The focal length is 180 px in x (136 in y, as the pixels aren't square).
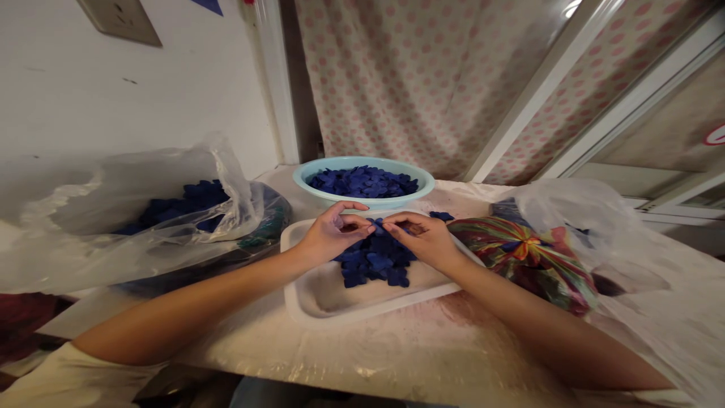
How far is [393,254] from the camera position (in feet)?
1.049

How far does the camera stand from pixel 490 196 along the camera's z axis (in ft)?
2.044

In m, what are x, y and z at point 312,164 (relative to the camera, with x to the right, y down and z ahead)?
(-0.118, -0.143, 0.484)

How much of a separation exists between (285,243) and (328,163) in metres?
0.324

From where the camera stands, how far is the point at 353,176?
435 mm

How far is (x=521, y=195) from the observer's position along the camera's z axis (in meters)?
0.380

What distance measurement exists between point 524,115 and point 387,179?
0.530 m

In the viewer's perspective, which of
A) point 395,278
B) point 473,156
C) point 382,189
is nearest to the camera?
point 395,278

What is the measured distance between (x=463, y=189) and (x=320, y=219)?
63.7 centimetres

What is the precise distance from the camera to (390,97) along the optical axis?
66.0 centimetres

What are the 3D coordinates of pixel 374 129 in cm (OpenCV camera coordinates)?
(7.8, -40.4, 72.2)

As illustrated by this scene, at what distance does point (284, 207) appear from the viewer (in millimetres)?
366

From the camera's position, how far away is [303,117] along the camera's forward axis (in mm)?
781

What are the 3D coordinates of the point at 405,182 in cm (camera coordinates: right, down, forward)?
(14.9, -8.5, 52.1)

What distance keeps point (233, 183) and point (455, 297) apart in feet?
1.340

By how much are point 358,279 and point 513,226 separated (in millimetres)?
298

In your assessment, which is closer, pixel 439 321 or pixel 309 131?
pixel 439 321

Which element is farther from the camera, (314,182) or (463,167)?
(463,167)

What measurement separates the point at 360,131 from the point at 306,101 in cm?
25.2

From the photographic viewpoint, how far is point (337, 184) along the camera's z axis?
46.7 cm

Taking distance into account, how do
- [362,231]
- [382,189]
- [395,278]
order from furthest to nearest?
1. [382,189]
2. [395,278]
3. [362,231]

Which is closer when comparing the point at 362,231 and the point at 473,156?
the point at 362,231

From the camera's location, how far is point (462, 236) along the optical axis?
0.321m
